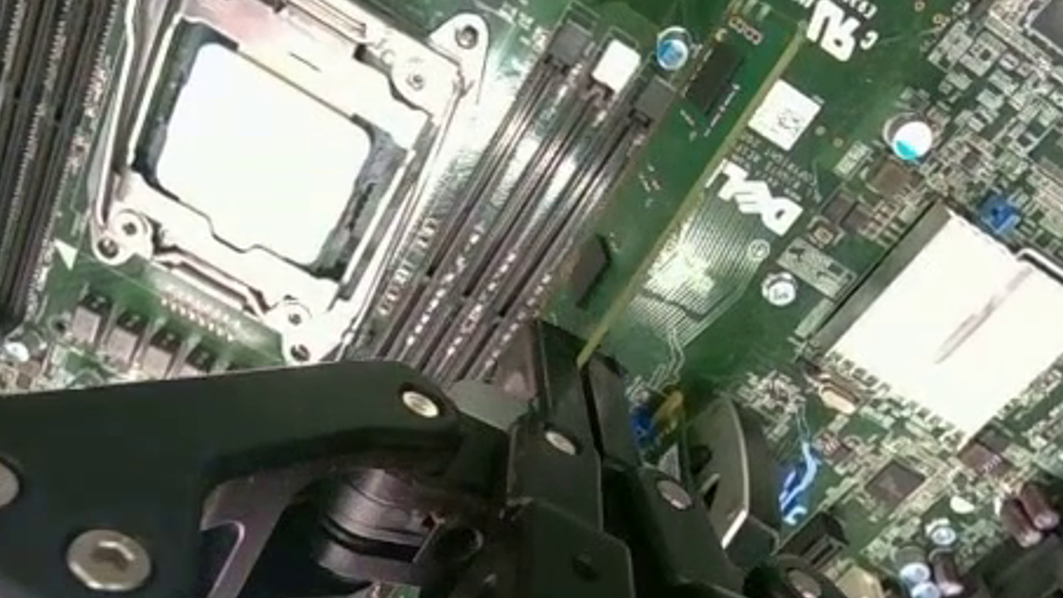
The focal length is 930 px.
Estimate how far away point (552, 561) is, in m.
0.09
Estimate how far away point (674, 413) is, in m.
0.23
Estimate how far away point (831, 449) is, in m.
0.25
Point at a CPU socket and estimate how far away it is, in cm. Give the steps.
Location: (275, 130)
Edges: (121, 68), (423, 208)
Apparent size = √((423 - 121)² + (208 - 68)²) = 333 px
Physical size ≈ 7.5 cm
Depth = focal length · physical size / apparent size = 930 · 7.5 / 333 = 20.9 cm
